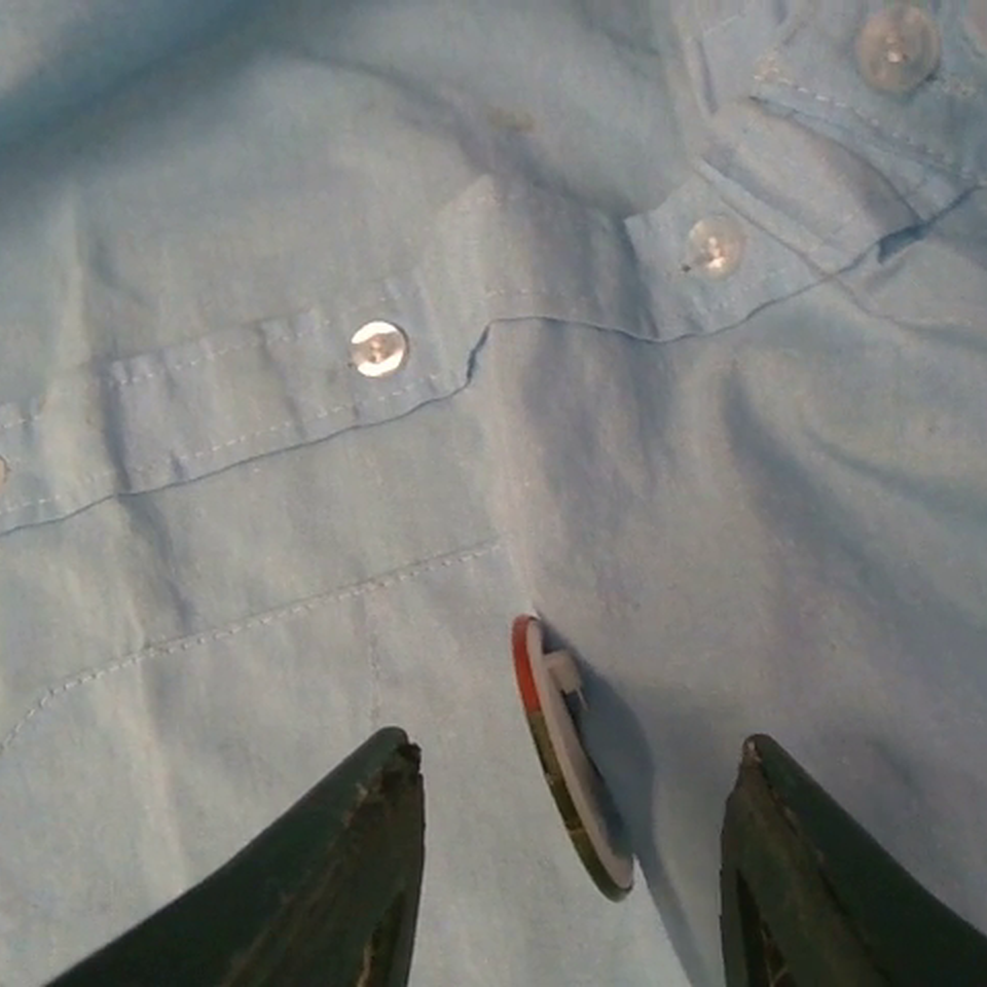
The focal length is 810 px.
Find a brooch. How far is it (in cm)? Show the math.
Position in the image: (570, 757)
Edge pixels: (529, 615), (611, 899)
Apparent size = √((611 - 529)² + (899 - 615)²) = 296 px
Physical size ≈ 4.1 cm
Depth = focal length × physical size / apparent size = 810 × 4.1 / 296 = 11.2 cm
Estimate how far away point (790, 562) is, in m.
0.119
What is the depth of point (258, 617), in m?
0.153
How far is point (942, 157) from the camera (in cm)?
11.0
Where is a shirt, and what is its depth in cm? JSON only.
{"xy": [216, 206], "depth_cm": 17.6}
